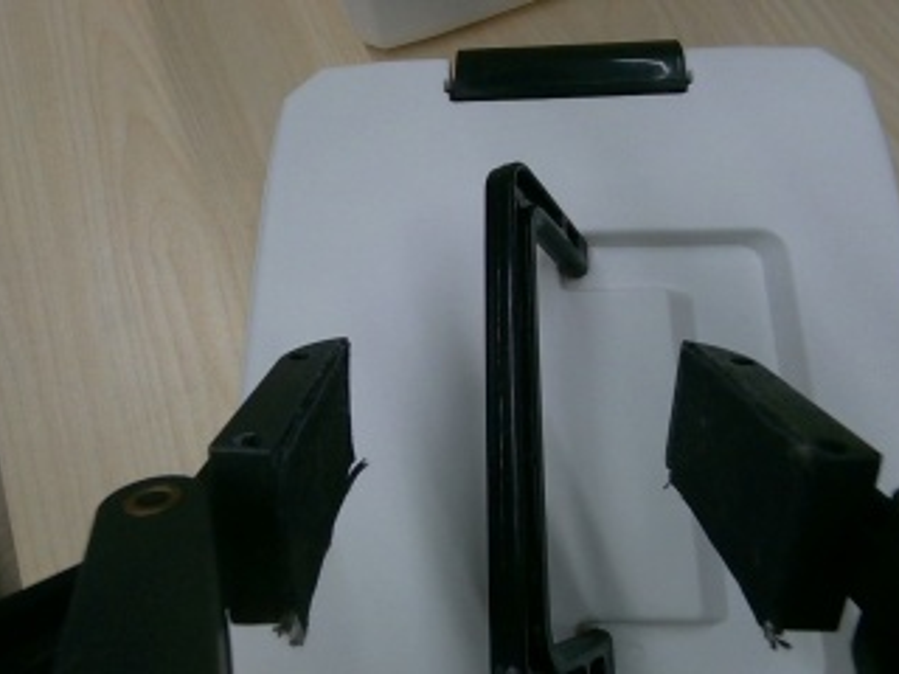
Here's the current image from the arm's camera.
> Suppose the image is a map with north at the bottom. Is the slim black handle north of the black clip?
yes
> In a y-up frame laid over the photo, is the y component of the offset vector from the slim black handle toward the flat white lid positive or negative?
positive
> From the viewpoint of someone standing in front of the camera but facing away from the lens, on which side, right or left, does the flat white lid sit relative to the black clip?
left
> If a line-scan sensor read this frame column by column starting from the left edge, which would it capture first, the black clip or the flat white lid?
the flat white lid
